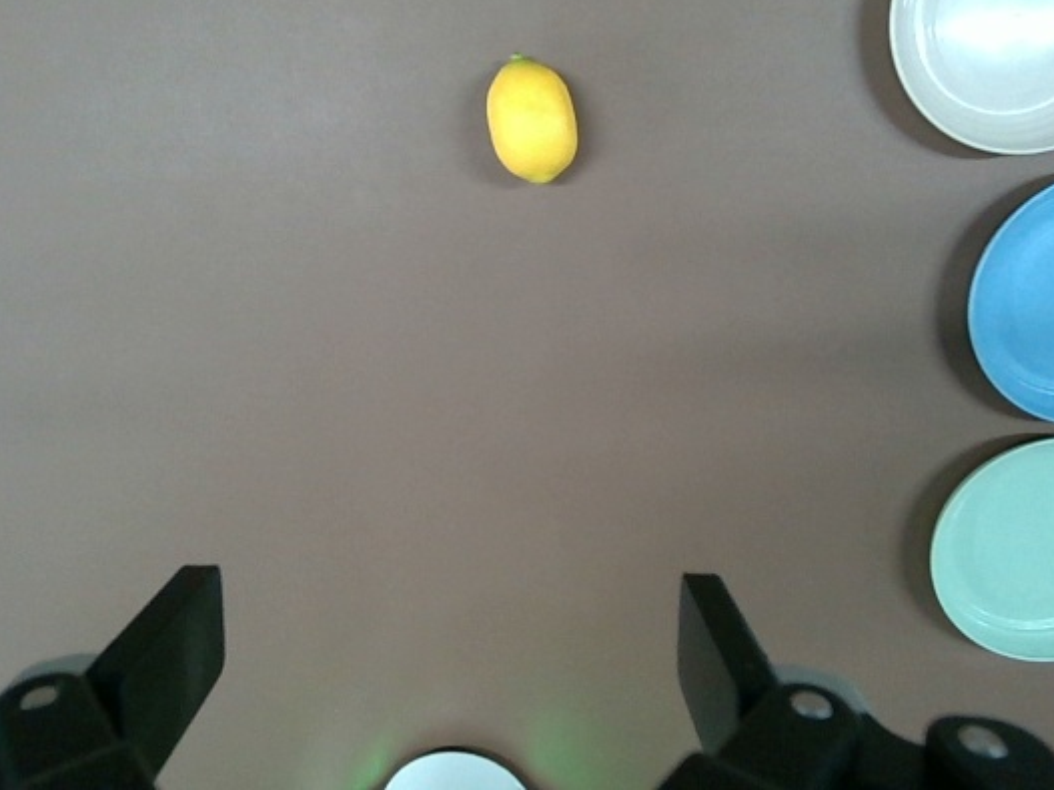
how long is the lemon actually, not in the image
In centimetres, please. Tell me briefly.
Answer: Best guess, 9.0 cm.
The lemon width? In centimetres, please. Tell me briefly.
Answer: I'd put it at 6.3 cm.
